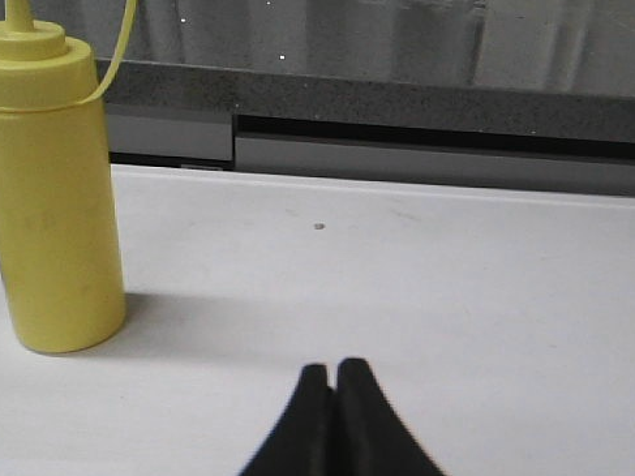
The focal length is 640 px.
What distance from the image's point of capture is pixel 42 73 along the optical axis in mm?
290

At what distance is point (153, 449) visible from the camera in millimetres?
314

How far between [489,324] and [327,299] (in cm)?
10.7

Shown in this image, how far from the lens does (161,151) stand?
0.597 metres

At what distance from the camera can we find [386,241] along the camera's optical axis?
49.9cm

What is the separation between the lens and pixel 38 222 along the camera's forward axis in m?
0.318

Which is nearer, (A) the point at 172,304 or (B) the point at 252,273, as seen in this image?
(A) the point at 172,304

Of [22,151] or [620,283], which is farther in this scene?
[620,283]

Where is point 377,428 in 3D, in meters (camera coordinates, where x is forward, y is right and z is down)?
(0.089, 0.008, 0.026)

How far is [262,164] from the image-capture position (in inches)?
23.59

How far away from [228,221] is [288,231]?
0.050 meters

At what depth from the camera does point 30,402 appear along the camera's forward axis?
335 mm

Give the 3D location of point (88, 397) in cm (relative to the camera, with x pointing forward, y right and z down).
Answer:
(34.1, -12.0, 8.3)

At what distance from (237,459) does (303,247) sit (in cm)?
20.3

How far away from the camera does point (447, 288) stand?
0.448 metres

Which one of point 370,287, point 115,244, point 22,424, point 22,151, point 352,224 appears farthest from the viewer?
point 352,224

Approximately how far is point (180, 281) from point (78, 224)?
0.384 ft

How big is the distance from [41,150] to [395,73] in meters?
0.344

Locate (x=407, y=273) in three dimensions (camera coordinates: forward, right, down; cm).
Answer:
(46.2, 6.5, 2.5)

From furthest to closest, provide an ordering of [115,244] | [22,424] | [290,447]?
[115,244] → [22,424] → [290,447]

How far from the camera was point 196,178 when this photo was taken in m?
0.577

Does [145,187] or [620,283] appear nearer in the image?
[620,283]

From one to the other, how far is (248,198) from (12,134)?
0.267 metres
